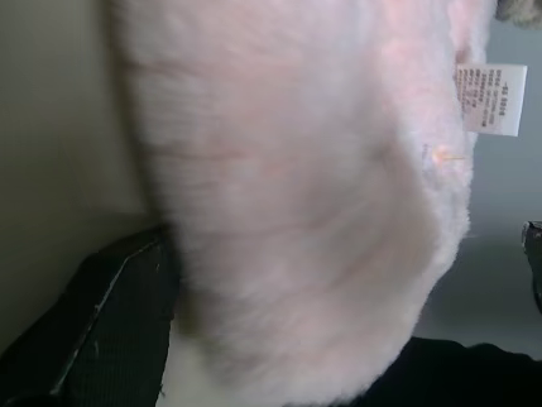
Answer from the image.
- So how far away from us is the surface at (363,285) in this picture? No need to be exact.
- approx. 10 cm
- Estimate the distance that separates the surface at (363,285) and the surface at (149,23). No need to be exact.
- approx. 6 cm
- I'm trying to tell which is farther from the camera, the surface at (149,23) or the surface at (359,326).
- the surface at (359,326)
- How far is the surface at (293,349) from me, looking through this camera? No need to be exact.
- approx. 9 cm
